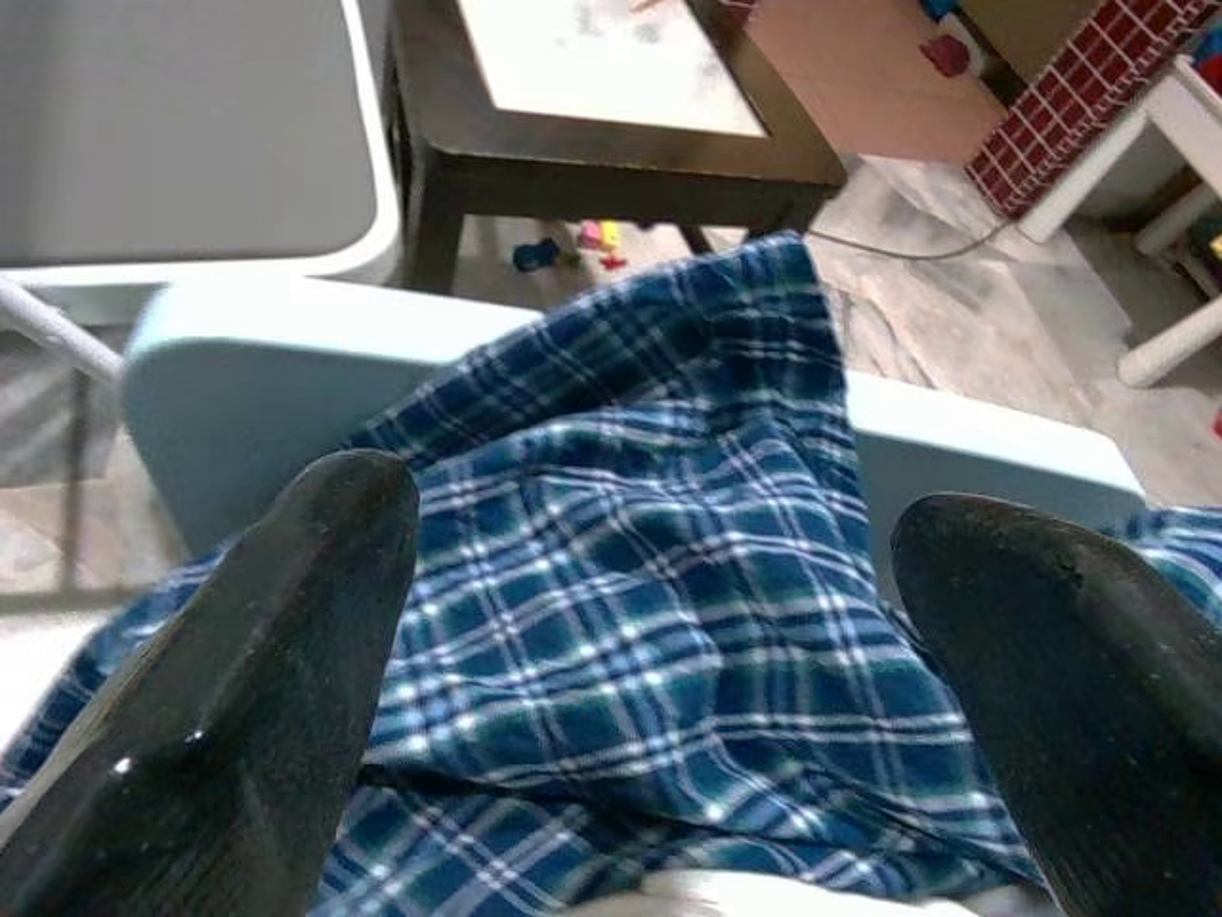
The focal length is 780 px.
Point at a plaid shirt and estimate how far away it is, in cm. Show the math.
Position in the image: (631, 633)
Opposite edges: (645, 276), (672, 866)
Span in the image = √((672 − 645)² + (866 − 276)²) = 591 px
Physical span ≈ 13.5 cm
Depth = focal length × physical span ÷ span in the image = 780 × 13.5 ÷ 591 = 17.8 cm
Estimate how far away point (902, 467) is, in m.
0.267
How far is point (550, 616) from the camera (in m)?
0.171
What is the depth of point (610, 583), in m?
0.176
